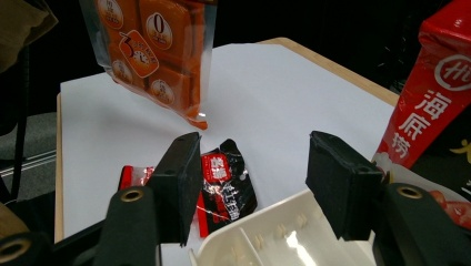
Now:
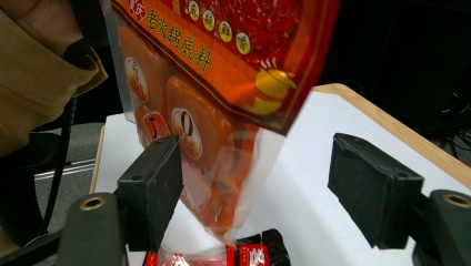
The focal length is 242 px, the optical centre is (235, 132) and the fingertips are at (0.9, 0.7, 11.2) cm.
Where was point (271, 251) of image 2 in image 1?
[228, 156]
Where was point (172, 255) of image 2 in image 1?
[144, 170]
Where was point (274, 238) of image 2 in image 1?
[230, 147]
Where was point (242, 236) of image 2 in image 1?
[205, 150]
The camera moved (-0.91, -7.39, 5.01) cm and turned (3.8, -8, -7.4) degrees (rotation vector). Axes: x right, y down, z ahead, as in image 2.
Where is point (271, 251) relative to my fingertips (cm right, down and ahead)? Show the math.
In image 1: (228, 156)
Lens distortion: small
Without the rotation = (228, 156) rotated by (-3.8, 8, 7.4) degrees = (258, 174)
Parallax in y = 174 − 251 = -77 px
Pixels from centre = 174 − 132 = 42 px
Depth = (focal length × move down − pixels from centre × move ahead) ÷ parallax = (242 × (-7.39) − 42 × 5.01) ÷ (-77) = (-1788.38 − 210.42) ÷ (-77) = -1998.8 ÷ (-77) = 26.0 cm
Right of the camera = (x − centre x) × depth ÷ focal length = (271 − 235) × 26.0 ÷ 242 = 3.9 cm
Down from the camera = (y − centre y) × depth ÷ focal length = (251 − 132) × 26.0 ÷ 242 = 12.8 cm
From the fingertips = (right, down, depth) − fingertips = (3.9, 12.8, 26.0) − (0.9, 0.7, 11.2) = (3.0, 12.1, 14.8) cm
Would closing now pinch that exact spot? no
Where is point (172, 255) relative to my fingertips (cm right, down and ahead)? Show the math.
In image 1: (144, 170)
Lens distortion: small
Without the rotation = (144, 170) rotated by (-3.8, 8, 7.4) degrees = (175, 175)
Parallax in y = 175 − 255 = -80 px
Pixels from centre = 175 − 132 = 43 px
Depth = (focal length × move down − pixels from centre × move ahead) ÷ parallax = (242 × (-7.39) − 43 × 5.01) ÷ (-80) = (-1788.38 − 215.43) ÷ (-80) = -2003.81 ÷ (-80) = 25.0 cm
Right of the camera = (x − centre x) × depth ÷ focal length = (172 − 235) × 25.0 ÷ 242 = -6.5 cm
Down from the camera = (y − centre y) × depth ÷ focal length = (255 − 132) × 25.0 ÷ 242 = 12.7 cm
From the fingertips = (right, down, depth) − fingertips = (-6.5, 12.7, 25.0) − (0.9, 0.7, 11.2) = (-7.4, 12.0, 13.8) cm
Would closing now pinch that exact spot? no
